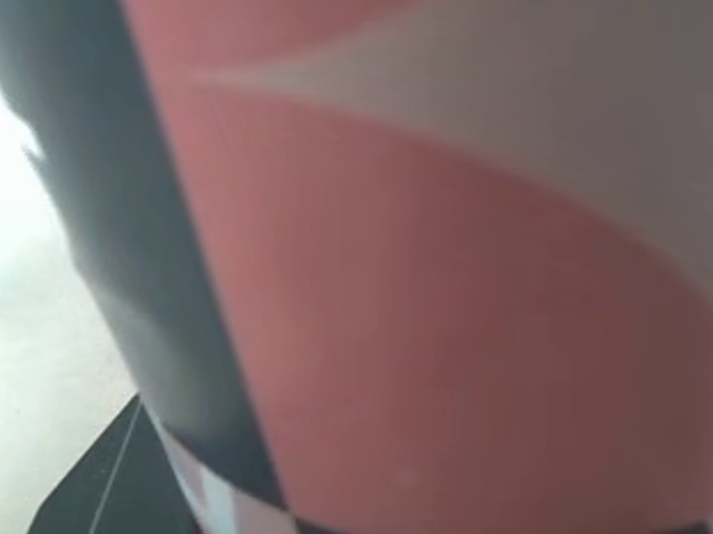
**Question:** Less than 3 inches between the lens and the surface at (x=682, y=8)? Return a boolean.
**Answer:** true

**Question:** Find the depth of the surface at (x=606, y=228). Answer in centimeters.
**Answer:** 4.6 centimeters

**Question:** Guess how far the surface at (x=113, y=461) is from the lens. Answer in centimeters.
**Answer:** 7.1 centimeters

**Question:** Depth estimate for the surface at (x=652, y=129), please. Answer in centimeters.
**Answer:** 4.3 centimeters

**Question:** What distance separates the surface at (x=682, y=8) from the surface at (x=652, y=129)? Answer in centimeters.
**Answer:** 0.6 centimeters

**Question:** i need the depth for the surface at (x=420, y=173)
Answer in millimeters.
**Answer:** 45 millimeters

